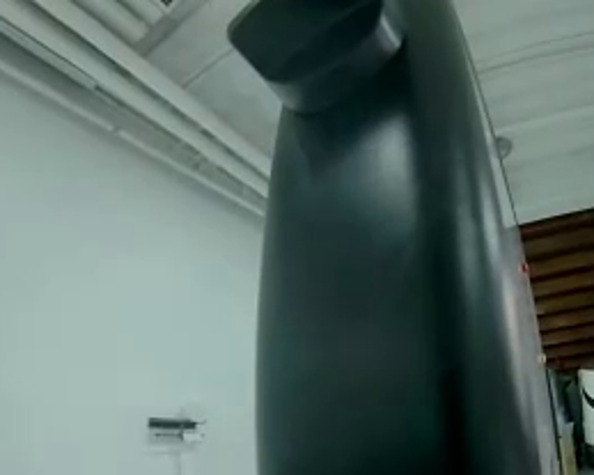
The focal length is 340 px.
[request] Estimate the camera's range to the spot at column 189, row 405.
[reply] 1.75 meters
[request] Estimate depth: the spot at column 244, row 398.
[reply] 1.99 meters
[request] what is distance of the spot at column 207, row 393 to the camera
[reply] 1.85 meters
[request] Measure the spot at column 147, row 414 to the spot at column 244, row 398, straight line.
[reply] 0.60 meters
